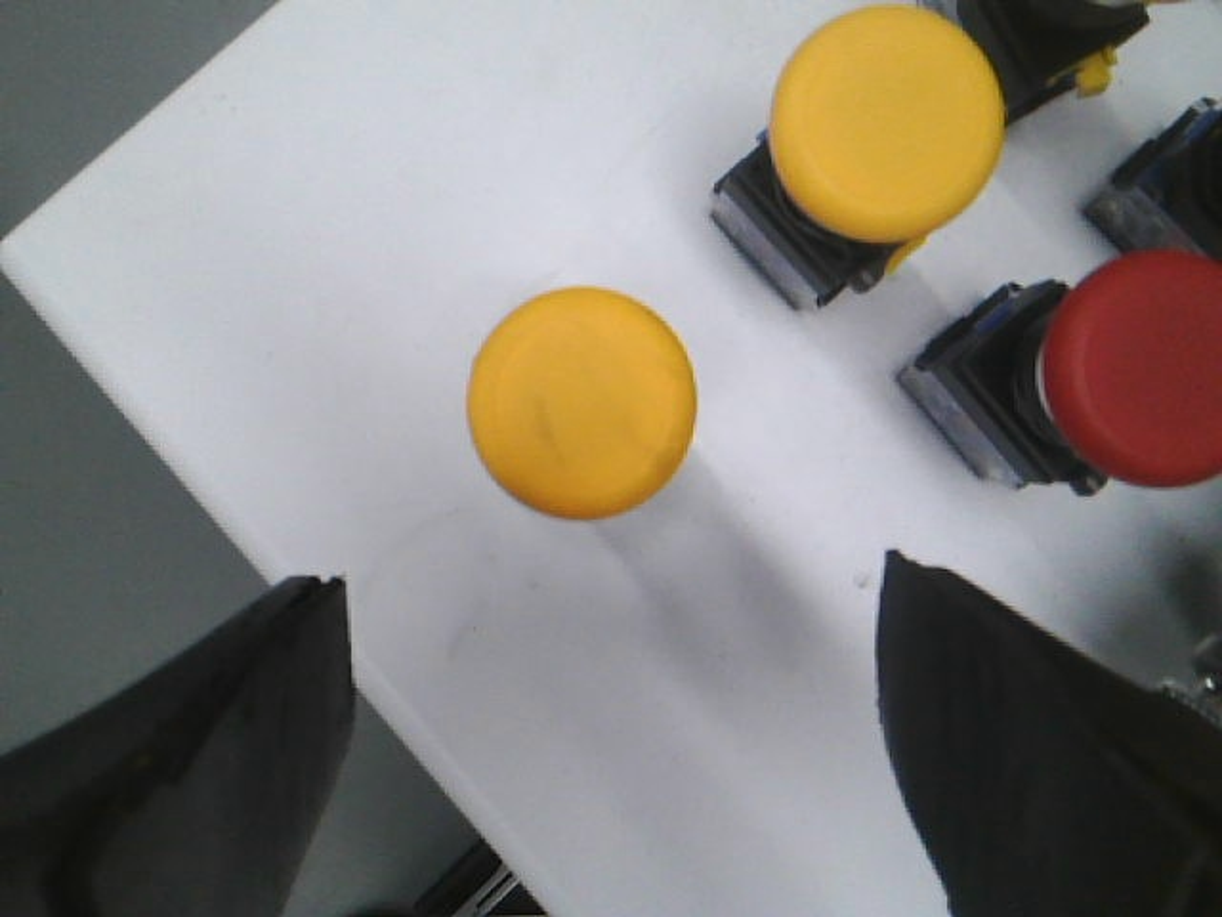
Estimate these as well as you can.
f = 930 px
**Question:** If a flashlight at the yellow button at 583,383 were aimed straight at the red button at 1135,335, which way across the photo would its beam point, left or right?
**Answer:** Right.

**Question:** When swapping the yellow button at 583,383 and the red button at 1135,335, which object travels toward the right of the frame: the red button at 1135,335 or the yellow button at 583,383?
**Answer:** The yellow button.

